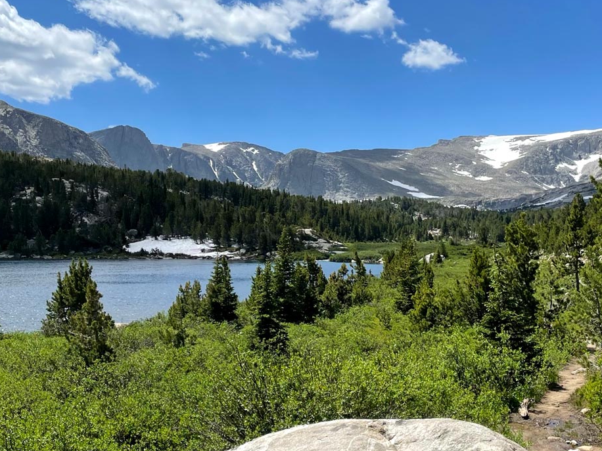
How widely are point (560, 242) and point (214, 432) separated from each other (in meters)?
55.4

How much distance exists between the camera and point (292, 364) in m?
14.6

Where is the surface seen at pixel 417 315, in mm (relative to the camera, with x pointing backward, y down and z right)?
(-37146, 6709, 8647)

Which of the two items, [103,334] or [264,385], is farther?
[103,334]

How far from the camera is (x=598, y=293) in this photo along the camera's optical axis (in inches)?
716

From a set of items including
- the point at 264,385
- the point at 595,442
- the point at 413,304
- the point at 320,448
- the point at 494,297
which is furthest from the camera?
the point at 413,304

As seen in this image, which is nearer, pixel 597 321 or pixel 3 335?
pixel 597 321

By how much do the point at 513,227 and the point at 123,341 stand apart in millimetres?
29137

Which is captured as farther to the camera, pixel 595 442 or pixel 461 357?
pixel 461 357

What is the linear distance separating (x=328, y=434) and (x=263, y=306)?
2511 centimetres

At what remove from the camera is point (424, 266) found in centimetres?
5880

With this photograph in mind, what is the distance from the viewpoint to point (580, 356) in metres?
27.3

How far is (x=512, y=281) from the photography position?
1063 inches

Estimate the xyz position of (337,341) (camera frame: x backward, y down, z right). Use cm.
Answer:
(-3124, 730, 227)

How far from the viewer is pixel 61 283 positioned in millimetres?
47488

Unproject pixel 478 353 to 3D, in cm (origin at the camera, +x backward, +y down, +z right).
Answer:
(-2420, 621, 858)

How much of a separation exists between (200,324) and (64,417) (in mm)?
29694

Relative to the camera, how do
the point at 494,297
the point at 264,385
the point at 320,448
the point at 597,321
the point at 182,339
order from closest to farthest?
the point at 320,448 → the point at 264,385 → the point at 597,321 → the point at 494,297 → the point at 182,339

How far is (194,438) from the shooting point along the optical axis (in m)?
13.5

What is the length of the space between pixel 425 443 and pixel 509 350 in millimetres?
18490

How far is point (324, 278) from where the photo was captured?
7247cm

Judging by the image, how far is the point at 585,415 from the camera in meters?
19.2

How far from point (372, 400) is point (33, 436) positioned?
397 inches
